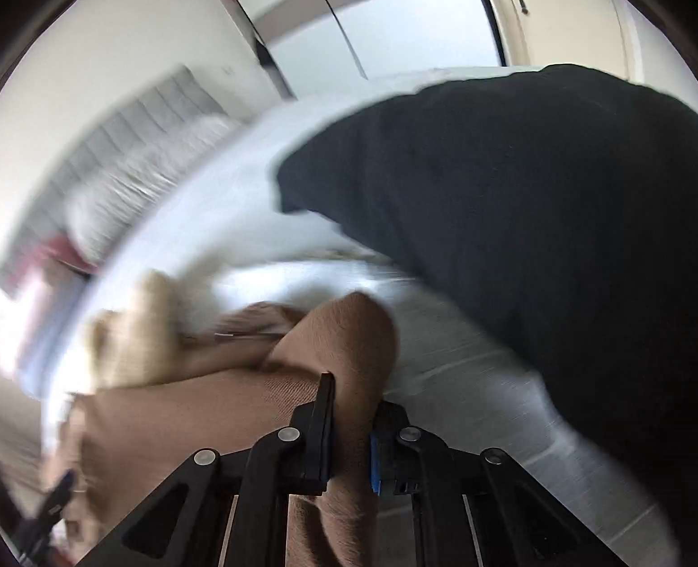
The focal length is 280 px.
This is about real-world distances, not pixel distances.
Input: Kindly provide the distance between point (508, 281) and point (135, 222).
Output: 109cm.
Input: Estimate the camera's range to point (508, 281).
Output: 9cm.
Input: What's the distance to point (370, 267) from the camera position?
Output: 18cm.
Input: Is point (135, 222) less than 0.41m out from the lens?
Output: No.
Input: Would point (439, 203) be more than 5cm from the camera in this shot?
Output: Yes.
